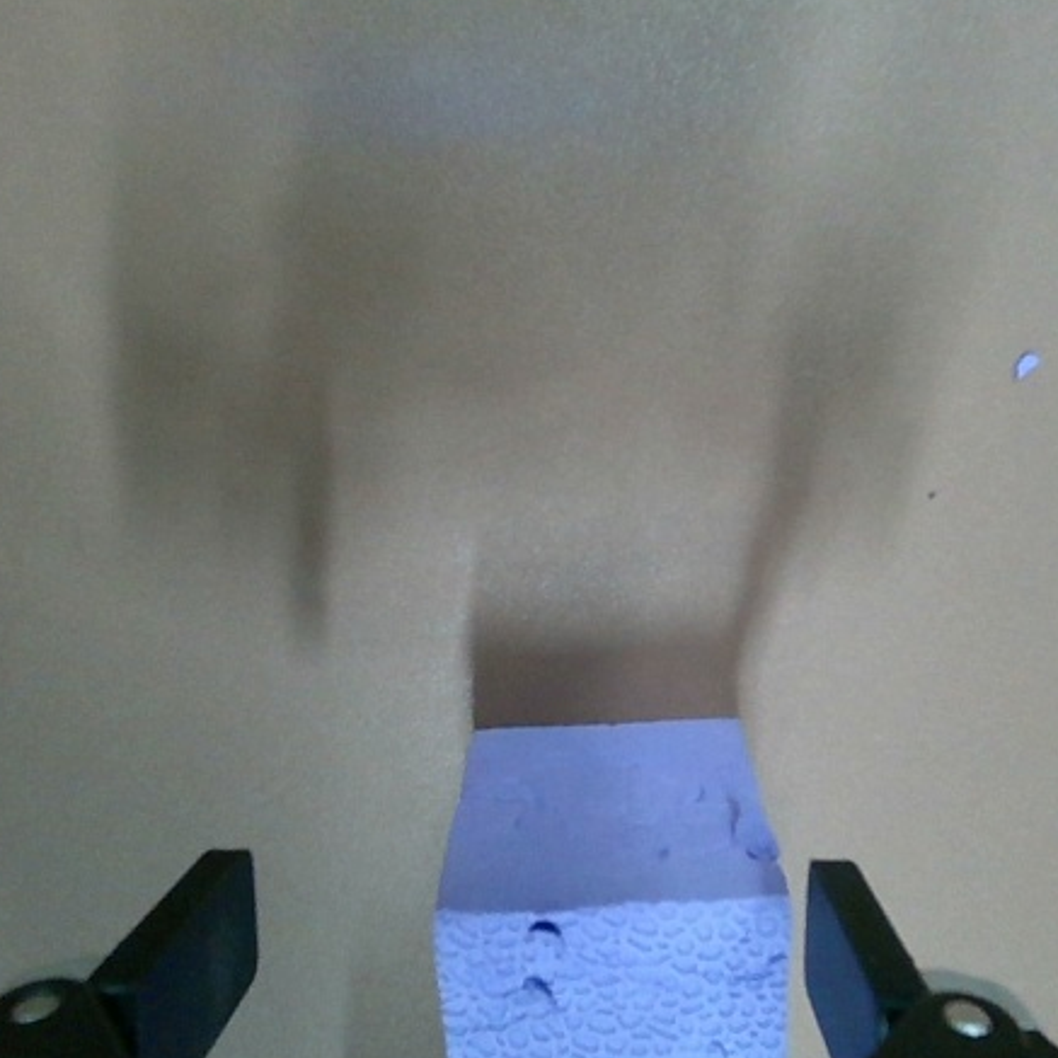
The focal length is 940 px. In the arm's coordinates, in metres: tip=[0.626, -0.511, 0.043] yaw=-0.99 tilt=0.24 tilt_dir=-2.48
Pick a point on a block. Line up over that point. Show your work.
Block: pixel (613, 928)
Going straight down, the gripper lands at: (532, 907)
Gap right in the image ≈ 0.014 m
Gap up in the image ≈ 0.010 m (measured in the arm's xy plane; from this camera angle, the point appears below the landing spot)
Image right, in the arm's axes = (cos(yaw), sin(yaw)) = (cos(-0.99), sin(-0.99)) = (0.549, -0.836)
Image up, in the arm's axes = (-sin(yaw), cos(yaw)) = (0.836, 0.549)
Move = gap right × image right + gap up × image up = 0.014 × (0.549, -0.836) + 0.010 × (0.836, 0.549) = (0.016, -0.006) m
New position = tip + move = (0.626, -0.511) + (0.016, -0.006) = (0.642, -0.517) m
Length of the move = √(0.016² + (-0.006)²) = 0.017 m
Lined up before the move (within 0.02 m)? 0.017 < 0.02, so yes
